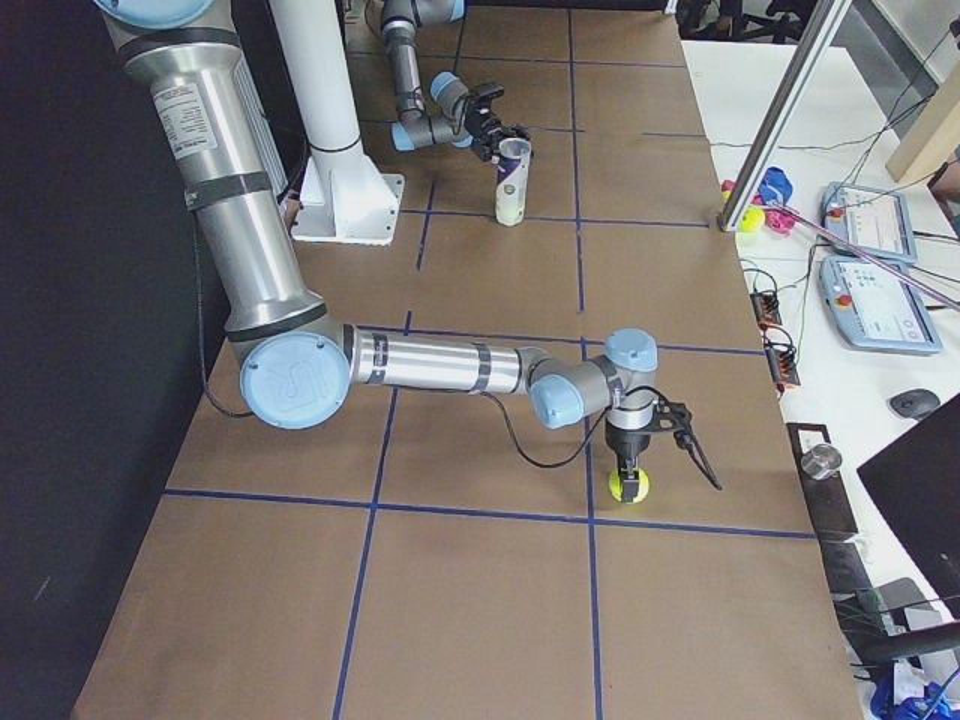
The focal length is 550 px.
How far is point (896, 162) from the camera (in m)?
1.731
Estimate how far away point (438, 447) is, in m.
1.091
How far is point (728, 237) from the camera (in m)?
1.421
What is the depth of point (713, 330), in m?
1.260
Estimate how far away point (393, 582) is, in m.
0.949
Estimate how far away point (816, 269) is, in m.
1.507
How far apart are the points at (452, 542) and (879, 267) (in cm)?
131.9
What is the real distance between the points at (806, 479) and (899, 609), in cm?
26.5
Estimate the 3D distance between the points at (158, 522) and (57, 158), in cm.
62.5
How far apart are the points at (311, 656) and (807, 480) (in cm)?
95.5
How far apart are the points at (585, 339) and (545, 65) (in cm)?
119.4
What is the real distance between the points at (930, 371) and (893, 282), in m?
0.256
